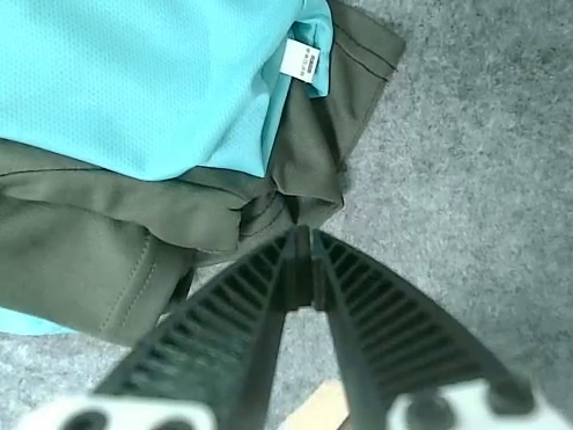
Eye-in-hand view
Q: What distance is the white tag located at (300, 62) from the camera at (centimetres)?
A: 19.3 centimetres
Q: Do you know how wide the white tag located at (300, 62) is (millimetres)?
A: 13 millimetres
